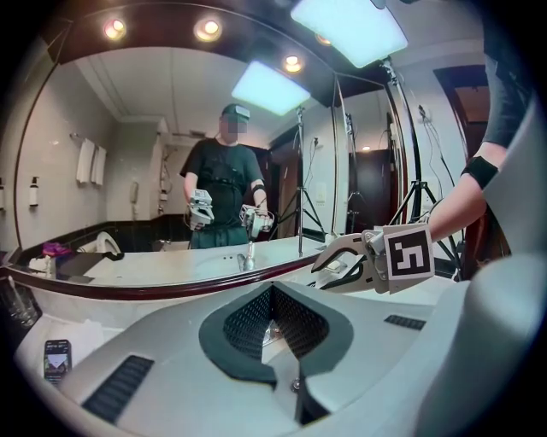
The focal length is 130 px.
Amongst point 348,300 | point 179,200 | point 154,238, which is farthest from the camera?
point 179,200

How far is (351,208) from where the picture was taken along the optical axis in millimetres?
923

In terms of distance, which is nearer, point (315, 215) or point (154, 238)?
point (315, 215)

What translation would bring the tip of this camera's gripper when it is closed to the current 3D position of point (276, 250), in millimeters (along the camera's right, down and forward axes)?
(22, 174, 751)

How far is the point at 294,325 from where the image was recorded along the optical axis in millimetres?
73

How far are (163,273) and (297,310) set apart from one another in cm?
68.8

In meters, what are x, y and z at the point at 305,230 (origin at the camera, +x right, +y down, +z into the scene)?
(0.310, 0.126, 1.167)

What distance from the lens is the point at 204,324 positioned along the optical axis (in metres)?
0.049

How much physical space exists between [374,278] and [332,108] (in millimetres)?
1315

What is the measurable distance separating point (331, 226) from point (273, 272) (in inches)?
31.55

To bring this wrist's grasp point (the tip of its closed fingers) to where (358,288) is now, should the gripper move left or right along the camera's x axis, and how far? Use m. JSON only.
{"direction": "right", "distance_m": 0.135}

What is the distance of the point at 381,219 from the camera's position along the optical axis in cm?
76.7

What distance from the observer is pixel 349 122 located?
2.574ft

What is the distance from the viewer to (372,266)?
16.4cm

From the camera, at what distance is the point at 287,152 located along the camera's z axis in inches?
76.71

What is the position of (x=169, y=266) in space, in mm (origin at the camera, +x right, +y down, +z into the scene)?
(-528, 256, 539)

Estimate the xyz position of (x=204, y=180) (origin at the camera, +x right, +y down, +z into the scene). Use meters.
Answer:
(-0.452, -0.248, 0.792)

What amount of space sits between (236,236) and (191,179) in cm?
51.0

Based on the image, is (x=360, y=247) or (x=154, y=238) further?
(x=154, y=238)

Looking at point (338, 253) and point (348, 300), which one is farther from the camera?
point (338, 253)

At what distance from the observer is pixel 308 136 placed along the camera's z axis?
111.3 centimetres

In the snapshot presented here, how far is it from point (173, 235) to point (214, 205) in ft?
5.839

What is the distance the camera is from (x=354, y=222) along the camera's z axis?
3.019 ft

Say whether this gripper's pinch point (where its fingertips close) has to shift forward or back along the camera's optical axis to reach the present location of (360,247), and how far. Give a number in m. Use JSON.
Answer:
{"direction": "forward", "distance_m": 0.077}

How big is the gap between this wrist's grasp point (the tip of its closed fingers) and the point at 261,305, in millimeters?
32

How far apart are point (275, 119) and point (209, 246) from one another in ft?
5.957

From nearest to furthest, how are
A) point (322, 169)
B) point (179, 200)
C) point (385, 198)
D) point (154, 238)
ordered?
point (385, 198)
point (322, 169)
point (154, 238)
point (179, 200)
